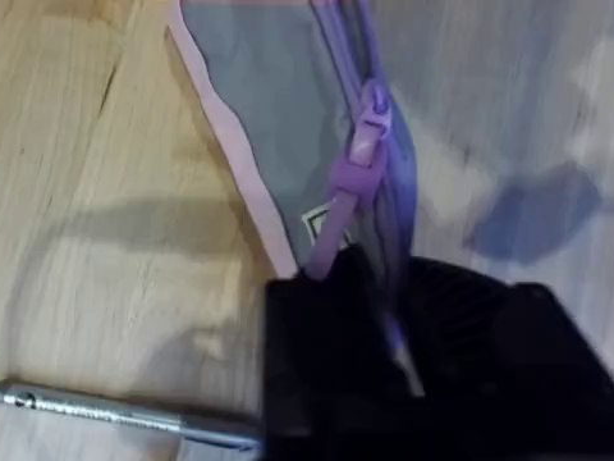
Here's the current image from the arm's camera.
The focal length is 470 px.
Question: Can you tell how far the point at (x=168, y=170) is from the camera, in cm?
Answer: Around 25.7 cm.

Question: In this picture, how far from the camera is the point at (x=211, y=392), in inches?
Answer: It's roughly 9.8 in from the lens.

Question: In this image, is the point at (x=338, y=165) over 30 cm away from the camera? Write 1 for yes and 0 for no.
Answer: 0

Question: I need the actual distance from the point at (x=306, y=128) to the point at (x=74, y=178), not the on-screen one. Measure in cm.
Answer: Estimated: 14.0 cm.

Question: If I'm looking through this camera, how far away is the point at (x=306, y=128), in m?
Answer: It's 0.194 m away.

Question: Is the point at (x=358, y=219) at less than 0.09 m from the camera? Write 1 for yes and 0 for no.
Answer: 0

